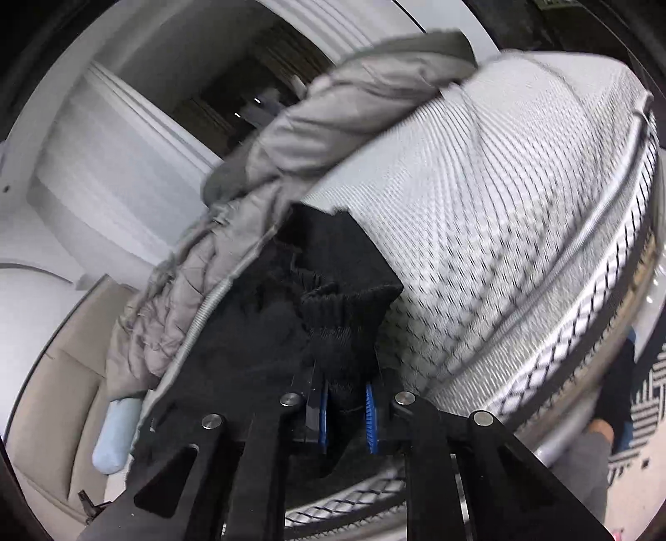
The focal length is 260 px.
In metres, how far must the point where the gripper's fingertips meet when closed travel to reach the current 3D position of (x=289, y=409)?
0.06

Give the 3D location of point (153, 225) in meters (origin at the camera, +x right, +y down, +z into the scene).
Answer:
(-1.716, -0.540, 1.866)

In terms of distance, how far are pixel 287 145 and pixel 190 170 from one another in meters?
1.75

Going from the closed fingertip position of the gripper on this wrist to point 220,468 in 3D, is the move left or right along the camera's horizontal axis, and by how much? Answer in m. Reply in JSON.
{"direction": "left", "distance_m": 0.036}

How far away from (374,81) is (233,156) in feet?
2.06

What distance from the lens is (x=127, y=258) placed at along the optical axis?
183.3 cm

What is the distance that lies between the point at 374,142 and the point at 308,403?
0.55m

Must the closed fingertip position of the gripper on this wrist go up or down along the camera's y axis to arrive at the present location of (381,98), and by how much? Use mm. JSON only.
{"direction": "up", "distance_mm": 422}

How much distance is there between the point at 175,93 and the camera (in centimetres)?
258.7

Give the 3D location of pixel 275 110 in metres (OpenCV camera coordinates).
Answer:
(-0.915, -2.523, 3.002)

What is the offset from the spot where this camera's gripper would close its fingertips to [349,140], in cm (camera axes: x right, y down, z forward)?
(2.5, -37.3, 40.5)

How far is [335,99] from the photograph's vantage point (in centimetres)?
46.6

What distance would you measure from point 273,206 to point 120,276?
2.33 metres

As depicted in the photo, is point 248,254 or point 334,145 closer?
point 334,145

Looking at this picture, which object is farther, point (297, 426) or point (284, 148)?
point (284, 148)

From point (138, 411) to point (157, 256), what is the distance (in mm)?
1626

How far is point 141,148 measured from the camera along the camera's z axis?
154.1cm

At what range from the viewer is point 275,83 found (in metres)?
3.02

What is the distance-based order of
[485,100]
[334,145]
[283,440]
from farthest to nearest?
[334,145]
[485,100]
[283,440]

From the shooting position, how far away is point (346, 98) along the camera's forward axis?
45.4 centimetres

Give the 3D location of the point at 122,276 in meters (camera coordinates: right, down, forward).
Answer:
(-2.152, -0.075, 1.867)

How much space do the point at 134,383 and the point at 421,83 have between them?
143.5 cm

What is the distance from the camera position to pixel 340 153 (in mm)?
563

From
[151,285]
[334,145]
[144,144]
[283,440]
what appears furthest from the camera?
[144,144]

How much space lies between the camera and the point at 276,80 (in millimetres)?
3007

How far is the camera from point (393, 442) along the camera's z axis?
68mm

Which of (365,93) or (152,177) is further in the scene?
(152,177)
